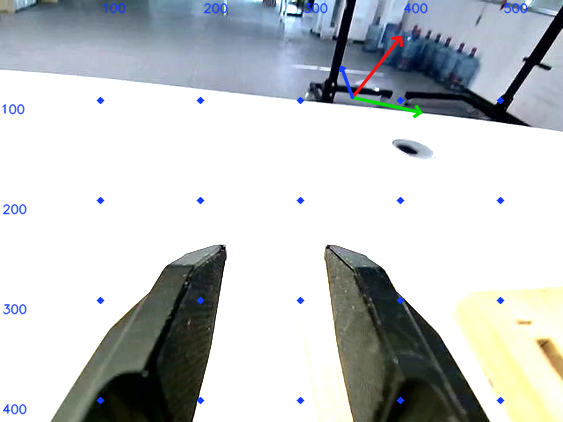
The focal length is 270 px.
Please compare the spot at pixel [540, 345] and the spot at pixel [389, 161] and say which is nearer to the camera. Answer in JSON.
{"result": "spot at pixel [540, 345]"}

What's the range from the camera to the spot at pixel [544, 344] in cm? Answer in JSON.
{"result_cm": 15.2}

